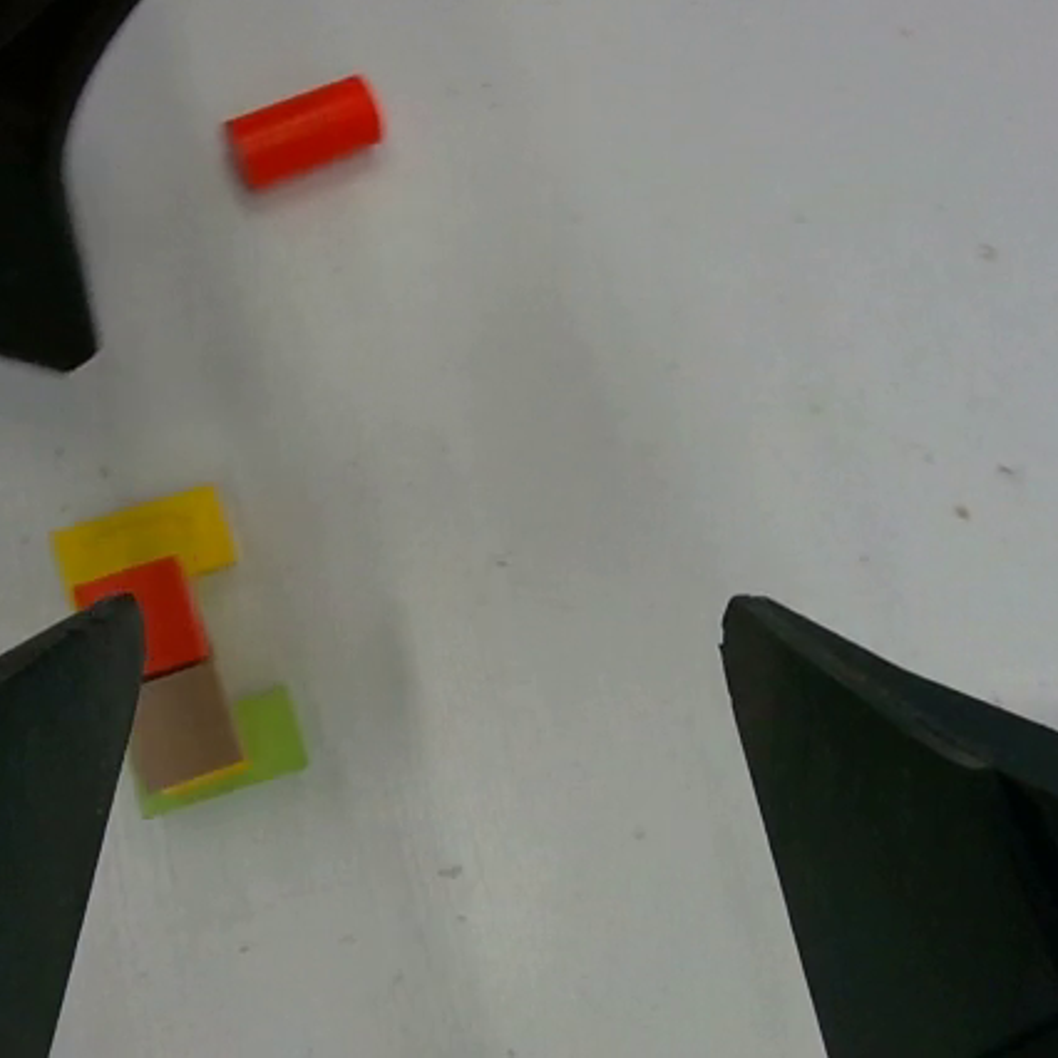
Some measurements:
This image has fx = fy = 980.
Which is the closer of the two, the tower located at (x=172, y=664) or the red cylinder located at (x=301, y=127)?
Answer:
the tower
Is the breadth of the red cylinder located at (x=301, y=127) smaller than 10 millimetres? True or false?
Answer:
false
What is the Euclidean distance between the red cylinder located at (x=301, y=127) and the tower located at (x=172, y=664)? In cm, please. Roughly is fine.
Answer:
19 centimetres
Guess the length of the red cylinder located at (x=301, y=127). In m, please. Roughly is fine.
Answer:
0.05 metres
